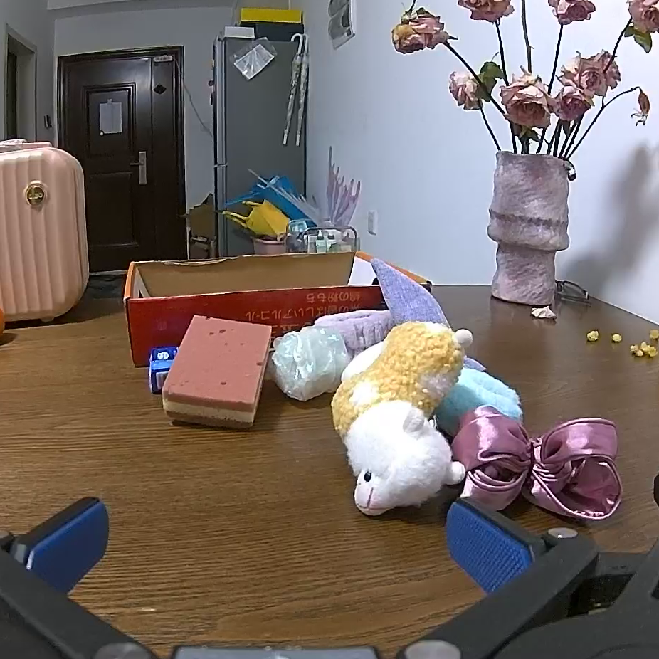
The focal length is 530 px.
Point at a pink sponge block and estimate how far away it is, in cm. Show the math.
Pixel: (212, 386)
Endpoints: (172, 364), (263, 379)
Size in pixels = √((263 − 172)² + (379 − 364)²) = 92 px
Real size ≈ 7.1 cm
Distance from the camera = focal length × real size ÷ size in pixels = 530 × 7.1 ÷ 92 = 40.9 cm
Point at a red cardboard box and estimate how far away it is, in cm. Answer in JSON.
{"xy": [283, 292], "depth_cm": 52.8}
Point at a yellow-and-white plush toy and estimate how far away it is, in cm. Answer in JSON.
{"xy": [394, 386], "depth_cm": 33.0}
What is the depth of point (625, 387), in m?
0.47
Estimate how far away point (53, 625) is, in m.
0.06
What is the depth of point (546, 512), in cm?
29.2
